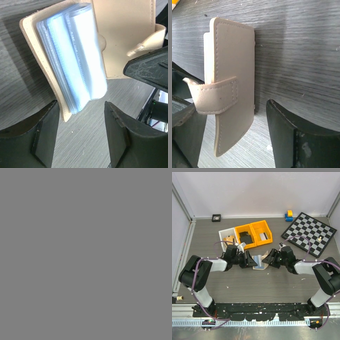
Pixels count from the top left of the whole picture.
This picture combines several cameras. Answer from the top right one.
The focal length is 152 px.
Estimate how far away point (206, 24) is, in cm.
23.0
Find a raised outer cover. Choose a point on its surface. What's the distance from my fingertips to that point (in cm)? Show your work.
Where the fingertips would meet: at (236, 101), depth ≈ 14.9 cm
Raised outer cover: at (233, 56), depth ≈ 12.9 cm
Forward = object depth - fingertip depth = 12.9 - 14.9 = -2.0 cm
Right of the fingertips ≈ -0.2 cm
Down from the fingertips ≈ -4.1 cm
Distance = sqrt(forward^2 + right^2 + down^2) = sqrt((-2.0)^2 + (-0.2)^2 + (-4.1)^2) = 4.6 cm
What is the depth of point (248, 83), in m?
0.163
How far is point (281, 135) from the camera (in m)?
0.097
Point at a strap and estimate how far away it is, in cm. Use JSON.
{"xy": [212, 96], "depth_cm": 11.0}
